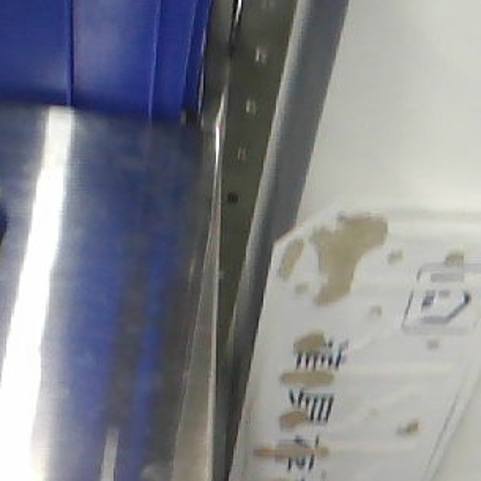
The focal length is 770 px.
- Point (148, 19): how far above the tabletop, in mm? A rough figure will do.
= 73
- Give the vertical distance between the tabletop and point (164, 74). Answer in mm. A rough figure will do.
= 32
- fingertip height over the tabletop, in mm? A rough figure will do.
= 152
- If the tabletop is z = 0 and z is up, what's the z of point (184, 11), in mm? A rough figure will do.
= 80
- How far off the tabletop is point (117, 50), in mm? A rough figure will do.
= 47
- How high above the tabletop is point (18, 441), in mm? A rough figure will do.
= 0
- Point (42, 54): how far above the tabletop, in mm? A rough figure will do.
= 37
